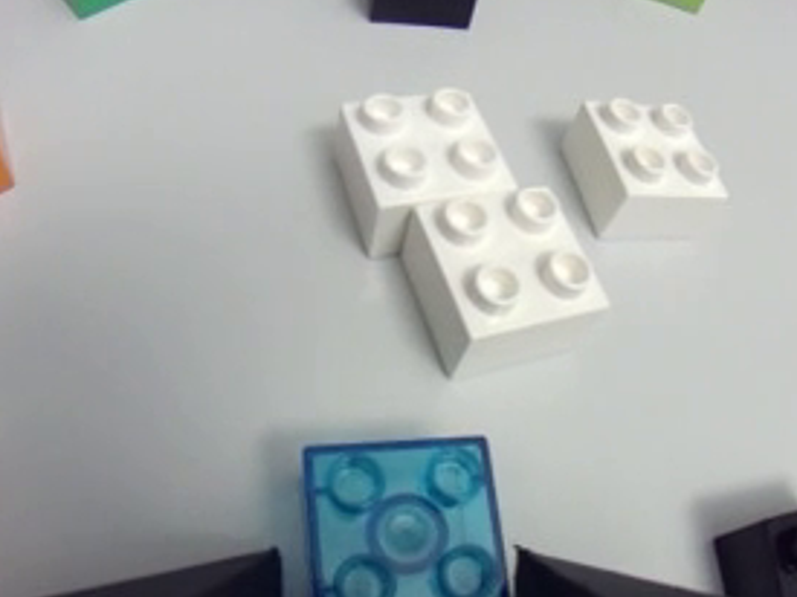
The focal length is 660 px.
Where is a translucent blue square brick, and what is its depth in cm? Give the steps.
Position in the image: (410, 569)
Edge pixels: (311, 542), (496, 527)
Apparent size = sqrt((496 - 311)^2 + (542 - 527)^2) = 186 px
Physical size: about 3.0 cm
Depth = focal length * physical size / apparent size = 660 * 3.0 / 186 = 10.6 cm
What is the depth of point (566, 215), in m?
0.158
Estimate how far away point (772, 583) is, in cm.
11.3
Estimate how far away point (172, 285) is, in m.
0.134
